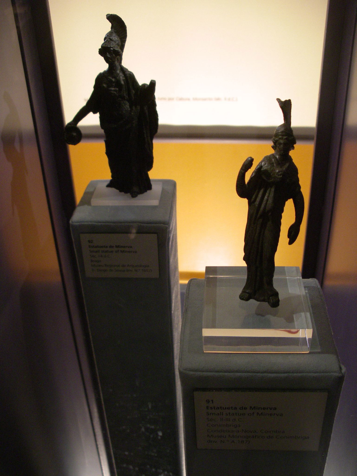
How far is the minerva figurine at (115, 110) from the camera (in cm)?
62.3
